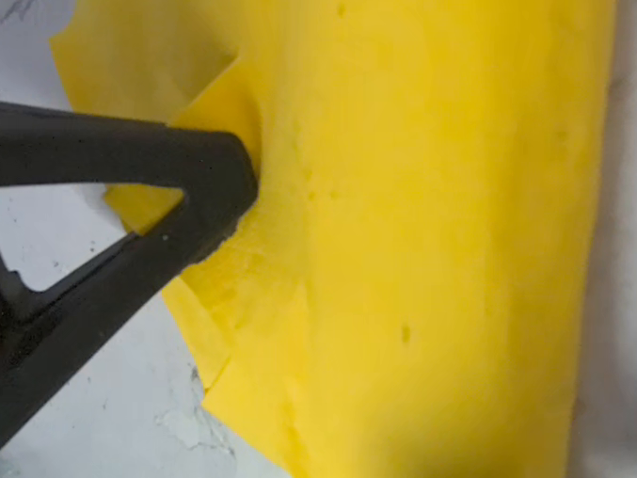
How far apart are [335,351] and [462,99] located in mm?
47

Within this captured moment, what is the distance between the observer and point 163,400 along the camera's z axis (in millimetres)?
195

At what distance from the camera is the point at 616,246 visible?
0.083 metres

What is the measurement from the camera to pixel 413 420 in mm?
98

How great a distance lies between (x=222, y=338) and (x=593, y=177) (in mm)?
95

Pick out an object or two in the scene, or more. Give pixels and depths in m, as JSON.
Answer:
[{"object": "napkin", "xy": [436, 169], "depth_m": 0.085}]

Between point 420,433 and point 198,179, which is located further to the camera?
point 198,179

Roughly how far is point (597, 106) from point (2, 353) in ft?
0.375

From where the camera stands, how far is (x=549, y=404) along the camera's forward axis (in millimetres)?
89

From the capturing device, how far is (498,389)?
8.8 cm

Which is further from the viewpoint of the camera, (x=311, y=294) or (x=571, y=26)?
(x=311, y=294)

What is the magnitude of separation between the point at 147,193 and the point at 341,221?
5.1 cm

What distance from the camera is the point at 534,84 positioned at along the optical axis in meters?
0.076

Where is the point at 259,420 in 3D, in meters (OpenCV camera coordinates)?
(-0.013, 0.038, 0.144)

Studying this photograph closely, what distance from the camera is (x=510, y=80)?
0.251 ft

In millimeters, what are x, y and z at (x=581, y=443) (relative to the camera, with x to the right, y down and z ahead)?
(39, 28, 94)

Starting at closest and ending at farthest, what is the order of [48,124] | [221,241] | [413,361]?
[413,361] < [48,124] < [221,241]

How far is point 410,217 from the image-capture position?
9.1 cm
